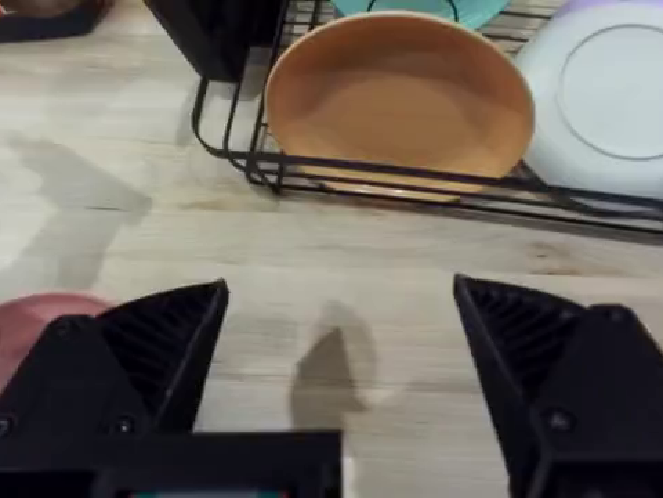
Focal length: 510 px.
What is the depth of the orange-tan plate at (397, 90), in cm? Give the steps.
Physical size ≈ 16.2 cm
Opposite edges: (270, 74), (532, 104)
Size in the image = √((532 - 270)² + (104 - 74)²) = 264 px
Depth = focal length · physical size / size in the image = 510 · 16.2 / 264 = 31.3 cm
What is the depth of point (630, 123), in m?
0.37
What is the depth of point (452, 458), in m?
0.36
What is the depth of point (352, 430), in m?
0.37
